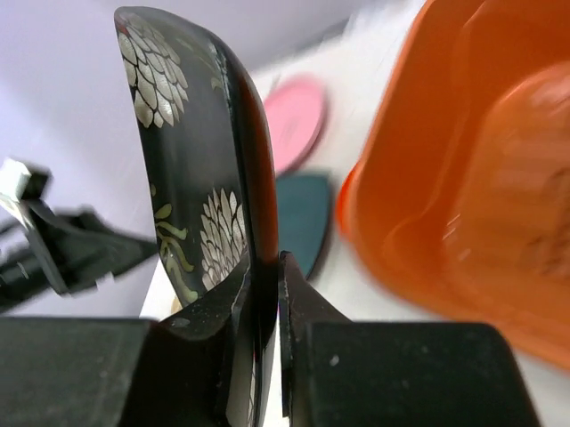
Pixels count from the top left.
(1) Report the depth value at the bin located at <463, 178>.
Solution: 35.2 centimeters
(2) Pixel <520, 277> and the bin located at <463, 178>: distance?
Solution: 10.8 centimeters
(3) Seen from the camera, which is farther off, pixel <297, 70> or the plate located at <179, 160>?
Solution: pixel <297, 70>
